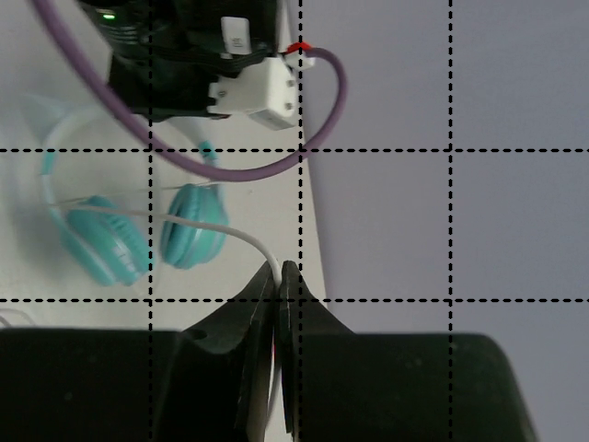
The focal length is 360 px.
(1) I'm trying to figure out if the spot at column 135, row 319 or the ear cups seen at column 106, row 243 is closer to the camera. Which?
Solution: The ear cups seen at column 106, row 243.
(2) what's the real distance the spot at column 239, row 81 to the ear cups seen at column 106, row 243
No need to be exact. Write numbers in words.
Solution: Seventeen centimetres.
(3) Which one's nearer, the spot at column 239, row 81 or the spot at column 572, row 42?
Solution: The spot at column 239, row 81.
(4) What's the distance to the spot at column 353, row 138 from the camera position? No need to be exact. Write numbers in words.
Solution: Sixty-nine centimetres.
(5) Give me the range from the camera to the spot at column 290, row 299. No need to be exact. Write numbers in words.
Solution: Ten centimetres.
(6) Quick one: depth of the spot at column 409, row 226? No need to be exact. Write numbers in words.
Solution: Sixty-three centimetres.
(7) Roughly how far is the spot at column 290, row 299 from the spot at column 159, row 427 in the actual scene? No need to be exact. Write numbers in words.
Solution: Seven centimetres.
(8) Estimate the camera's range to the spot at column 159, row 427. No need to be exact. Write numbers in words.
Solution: Three centimetres.
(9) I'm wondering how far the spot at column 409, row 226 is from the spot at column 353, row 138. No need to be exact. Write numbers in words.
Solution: Twenty centimetres.
